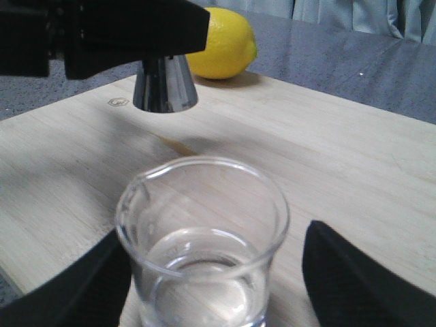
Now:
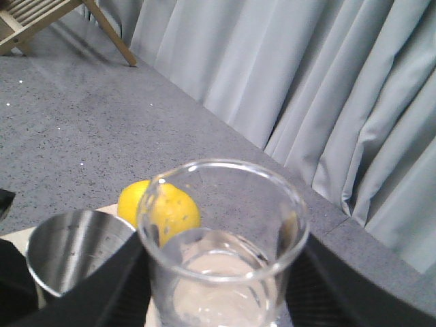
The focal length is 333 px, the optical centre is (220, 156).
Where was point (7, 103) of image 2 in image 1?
hidden
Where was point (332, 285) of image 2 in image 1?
on the gripper
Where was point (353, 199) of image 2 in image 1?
[401, 16]
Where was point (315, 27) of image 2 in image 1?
out of view
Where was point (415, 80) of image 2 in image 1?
out of view
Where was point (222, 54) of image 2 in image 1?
out of view
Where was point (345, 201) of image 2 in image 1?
[393, 23]
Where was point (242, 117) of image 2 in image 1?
out of view
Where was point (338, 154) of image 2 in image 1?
out of view
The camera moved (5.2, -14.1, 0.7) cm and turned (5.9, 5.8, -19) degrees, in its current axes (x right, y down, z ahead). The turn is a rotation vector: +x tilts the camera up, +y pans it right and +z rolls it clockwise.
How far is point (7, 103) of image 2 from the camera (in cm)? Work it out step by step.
In image 1: hidden, so can't triangulate
Depth by eye ≈ 48.9 cm
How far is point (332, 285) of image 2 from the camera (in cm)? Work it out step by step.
In image 1: it moves with the camera, so can't triangulate
Depth by eye ≈ 7.5 cm
